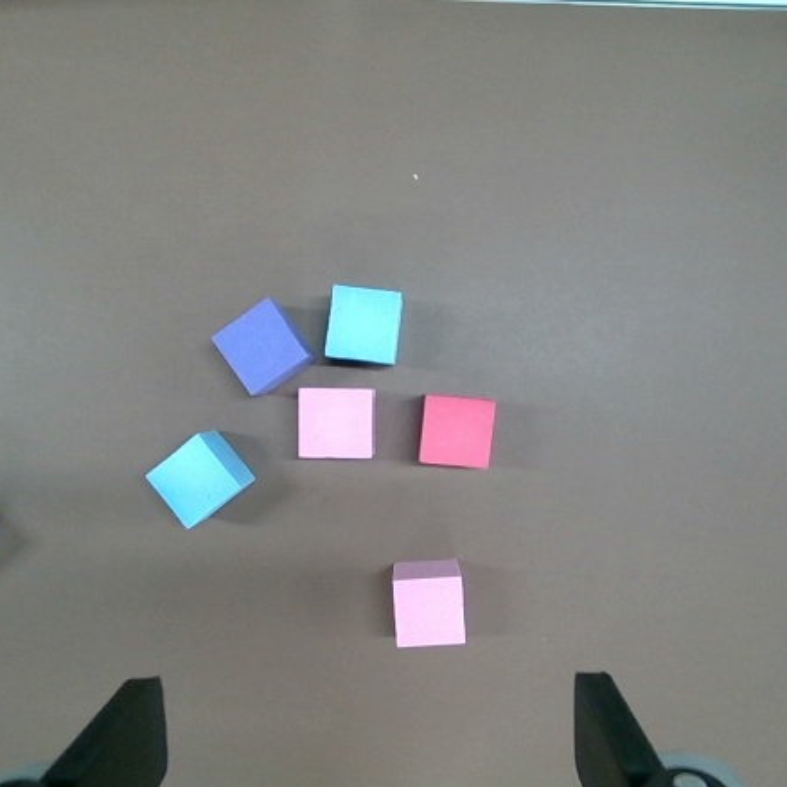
The lateral correction needed for the pink cube at column 424, row 584 is to the right.
To be level with the pink cube at column 424, row 584, the gripper must still advance 429 millimeters.
